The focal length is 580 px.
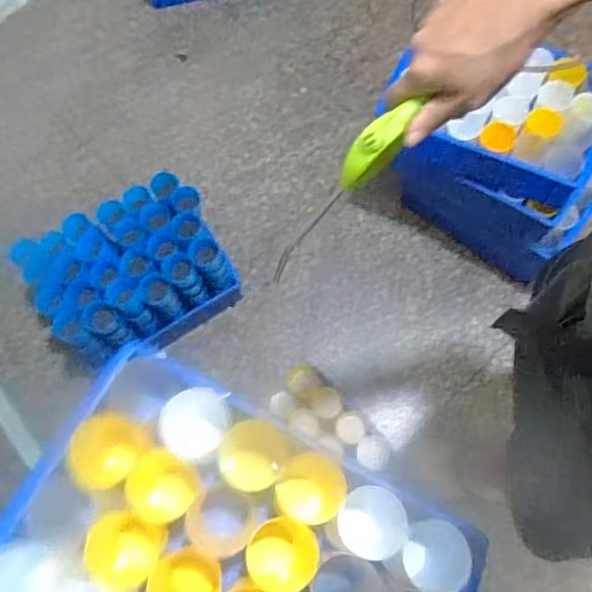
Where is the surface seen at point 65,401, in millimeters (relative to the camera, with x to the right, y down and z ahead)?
(-543, 249, 1358)

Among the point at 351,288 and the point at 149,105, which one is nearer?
the point at 351,288

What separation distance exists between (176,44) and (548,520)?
1.51 m

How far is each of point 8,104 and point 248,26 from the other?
70.5 centimetres

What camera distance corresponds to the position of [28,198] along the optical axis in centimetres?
152.0

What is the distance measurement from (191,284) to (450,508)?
69.4 cm

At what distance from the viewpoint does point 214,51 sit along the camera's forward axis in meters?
1.63

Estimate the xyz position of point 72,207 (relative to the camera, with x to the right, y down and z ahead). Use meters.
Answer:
(-0.598, -0.237, 1.543)

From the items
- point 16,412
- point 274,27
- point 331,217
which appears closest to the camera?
point 16,412

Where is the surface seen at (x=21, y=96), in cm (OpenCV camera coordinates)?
(-76.1, -55.4, 159.7)

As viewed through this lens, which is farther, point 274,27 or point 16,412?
point 274,27

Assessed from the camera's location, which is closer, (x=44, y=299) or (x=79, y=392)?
(x=44, y=299)

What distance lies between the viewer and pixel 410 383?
1318mm

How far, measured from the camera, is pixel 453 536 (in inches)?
20.59

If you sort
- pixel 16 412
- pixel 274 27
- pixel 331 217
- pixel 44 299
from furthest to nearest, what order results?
pixel 274 27, pixel 331 217, pixel 16 412, pixel 44 299

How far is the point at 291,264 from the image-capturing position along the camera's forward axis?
1.42m

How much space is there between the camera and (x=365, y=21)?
1.64 metres

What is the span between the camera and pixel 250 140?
5.032ft

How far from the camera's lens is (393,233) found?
4.702ft

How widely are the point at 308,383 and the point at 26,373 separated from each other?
68.2cm

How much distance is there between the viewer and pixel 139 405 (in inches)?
23.27

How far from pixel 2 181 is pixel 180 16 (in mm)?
672

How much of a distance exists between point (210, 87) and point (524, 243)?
3.072 feet
